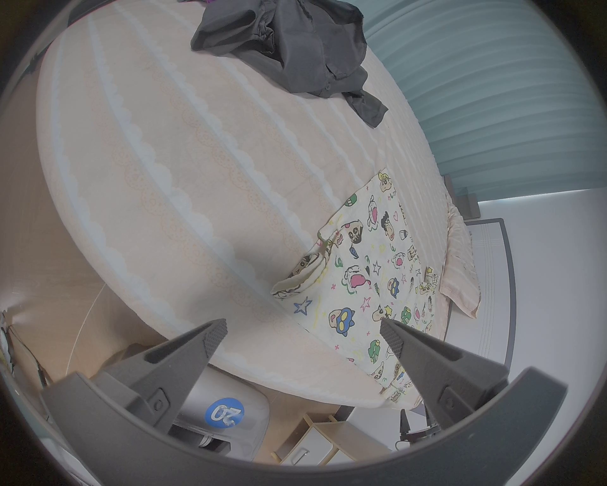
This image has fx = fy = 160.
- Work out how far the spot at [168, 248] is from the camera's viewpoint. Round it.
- around 11 centimeters
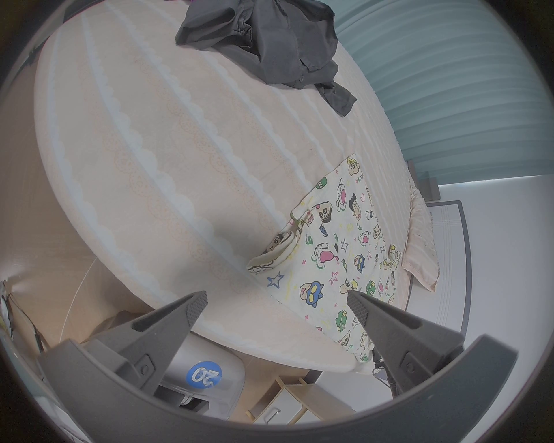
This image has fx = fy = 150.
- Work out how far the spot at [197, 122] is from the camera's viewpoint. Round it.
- around 14 centimeters
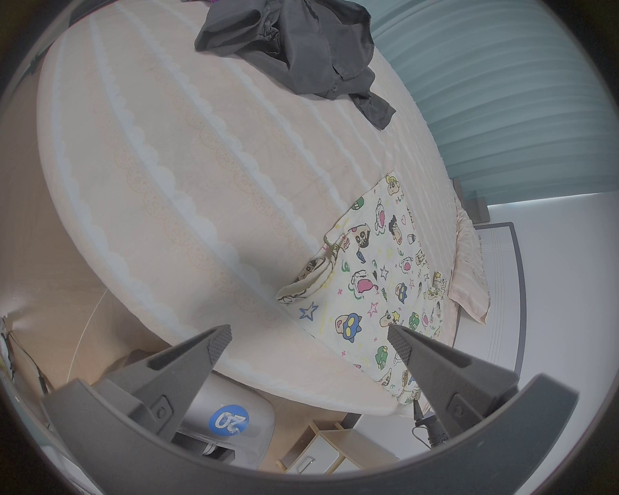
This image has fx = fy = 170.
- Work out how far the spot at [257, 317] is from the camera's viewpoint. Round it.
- around 15 centimeters
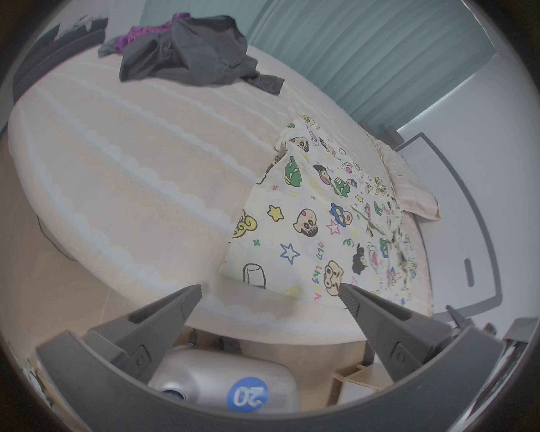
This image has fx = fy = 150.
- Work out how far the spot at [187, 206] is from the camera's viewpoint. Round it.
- around 13 centimeters
